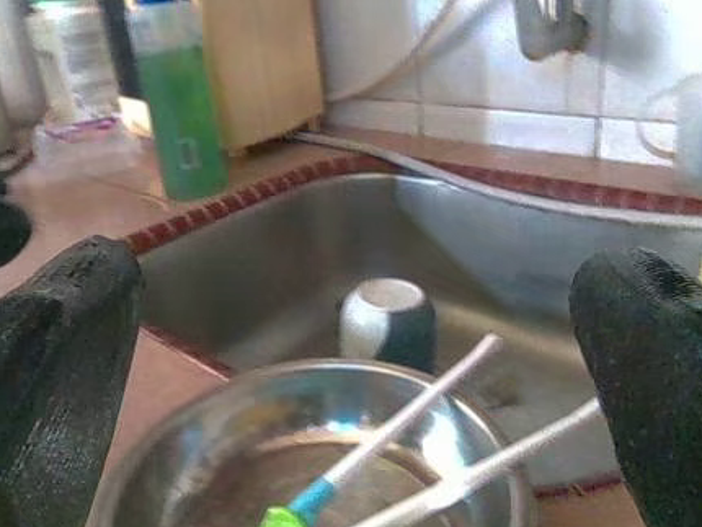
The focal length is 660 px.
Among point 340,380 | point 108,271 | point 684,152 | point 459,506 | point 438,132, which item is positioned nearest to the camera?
point 108,271

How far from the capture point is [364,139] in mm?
718

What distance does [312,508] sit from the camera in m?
0.23

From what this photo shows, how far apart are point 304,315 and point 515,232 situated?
220mm

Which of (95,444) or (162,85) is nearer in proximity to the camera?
(95,444)

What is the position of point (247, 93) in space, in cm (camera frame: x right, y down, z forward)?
(-10.6, -17.2, 65.1)

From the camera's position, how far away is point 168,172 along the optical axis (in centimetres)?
58.7

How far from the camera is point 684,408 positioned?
7.5 cm

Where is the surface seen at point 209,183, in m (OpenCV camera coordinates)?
(-0.131, -0.074, 0.595)

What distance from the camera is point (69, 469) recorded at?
0.07 meters

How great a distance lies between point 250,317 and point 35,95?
0.62 m

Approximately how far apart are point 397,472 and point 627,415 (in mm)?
174

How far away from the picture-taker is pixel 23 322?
0.07 metres

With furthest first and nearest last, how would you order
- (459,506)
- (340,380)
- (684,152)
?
(684,152) > (340,380) > (459,506)

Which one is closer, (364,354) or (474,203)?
(364,354)

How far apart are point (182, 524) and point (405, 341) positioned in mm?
298

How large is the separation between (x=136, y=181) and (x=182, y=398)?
39.6 cm

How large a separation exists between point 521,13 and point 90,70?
1.868ft

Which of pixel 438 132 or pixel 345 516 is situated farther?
pixel 438 132

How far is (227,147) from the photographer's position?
65.1 cm

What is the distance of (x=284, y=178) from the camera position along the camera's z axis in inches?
25.04

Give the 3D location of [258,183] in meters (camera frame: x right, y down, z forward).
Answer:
(-0.089, -0.077, 0.622)

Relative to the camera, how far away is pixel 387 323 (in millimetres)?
509
